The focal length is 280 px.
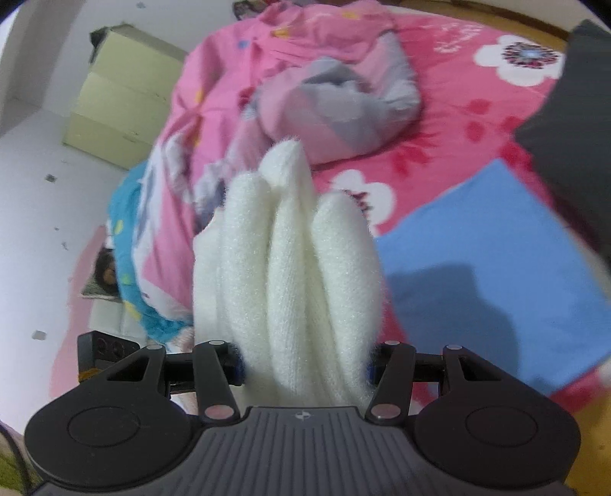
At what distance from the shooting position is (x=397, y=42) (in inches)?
23.47

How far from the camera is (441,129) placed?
18.53 inches

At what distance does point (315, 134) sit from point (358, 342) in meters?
0.579

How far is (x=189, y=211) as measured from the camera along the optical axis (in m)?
0.731

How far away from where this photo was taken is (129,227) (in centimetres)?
86.4

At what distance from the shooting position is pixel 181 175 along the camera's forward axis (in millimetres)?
729

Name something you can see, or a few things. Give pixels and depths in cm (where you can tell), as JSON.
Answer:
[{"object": "blue cloth", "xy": [477, 267], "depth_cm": 25.5}, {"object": "dark garment", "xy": [573, 115]}, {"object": "white sweater", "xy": [290, 260]}, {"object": "pale green cabinet", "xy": [122, 88], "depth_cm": 127.6}]

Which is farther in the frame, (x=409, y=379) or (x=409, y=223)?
(x=409, y=223)

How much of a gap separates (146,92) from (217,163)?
1300 mm

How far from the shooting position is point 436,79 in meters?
0.500

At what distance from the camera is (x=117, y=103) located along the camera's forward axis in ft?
4.350

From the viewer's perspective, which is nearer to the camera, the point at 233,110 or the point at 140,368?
the point at 140,368

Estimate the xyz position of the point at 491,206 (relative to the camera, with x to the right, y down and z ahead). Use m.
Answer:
(0.210, -0.066, 0.259)

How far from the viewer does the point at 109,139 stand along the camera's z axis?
148.0 centimetres

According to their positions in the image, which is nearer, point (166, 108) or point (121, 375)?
point (121, 375)

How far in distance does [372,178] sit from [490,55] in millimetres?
425

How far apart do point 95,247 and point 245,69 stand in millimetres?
1357

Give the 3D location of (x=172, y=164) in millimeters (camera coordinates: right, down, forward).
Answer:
(-364, -286, 707)
